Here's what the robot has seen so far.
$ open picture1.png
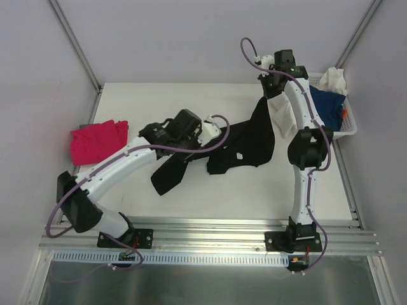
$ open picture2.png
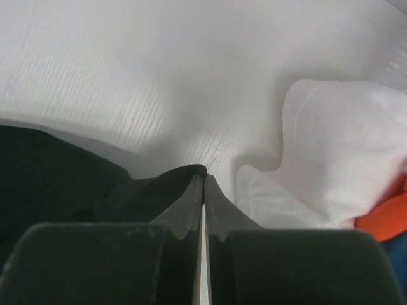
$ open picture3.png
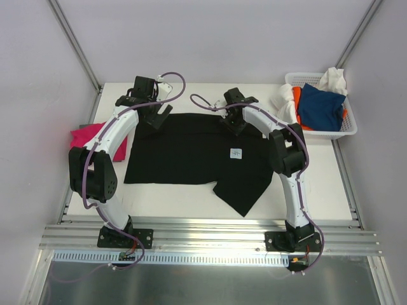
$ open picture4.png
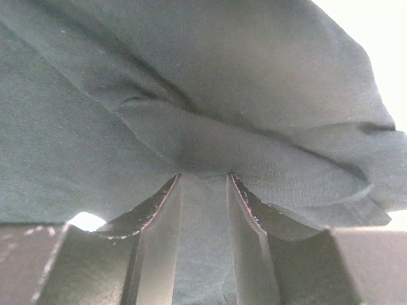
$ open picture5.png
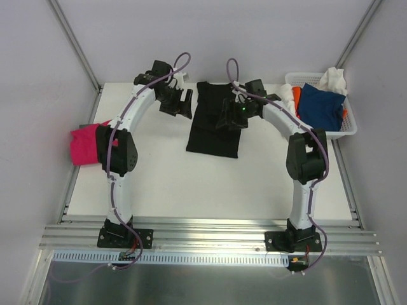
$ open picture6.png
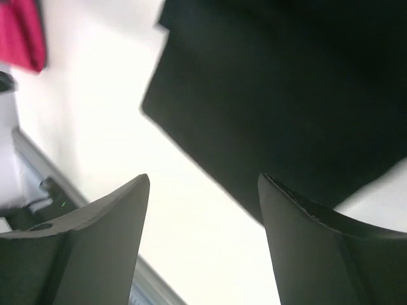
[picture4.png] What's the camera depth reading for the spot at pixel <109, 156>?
14.0 cm.
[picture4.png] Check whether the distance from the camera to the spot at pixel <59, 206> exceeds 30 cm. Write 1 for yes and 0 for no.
0
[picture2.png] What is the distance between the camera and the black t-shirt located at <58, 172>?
26.6 cm.
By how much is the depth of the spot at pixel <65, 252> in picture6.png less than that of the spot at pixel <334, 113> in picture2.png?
14.2 cm.
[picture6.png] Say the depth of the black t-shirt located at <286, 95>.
20.3 cm.
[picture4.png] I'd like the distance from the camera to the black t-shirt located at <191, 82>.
12.5 cm.
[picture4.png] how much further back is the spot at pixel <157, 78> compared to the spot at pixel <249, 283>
3.8 cm.
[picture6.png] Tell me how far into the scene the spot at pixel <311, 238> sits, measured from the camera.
7.7 cm.
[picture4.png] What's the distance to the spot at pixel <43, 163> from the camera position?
13.4 cm.
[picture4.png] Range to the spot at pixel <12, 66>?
10.7 cm.
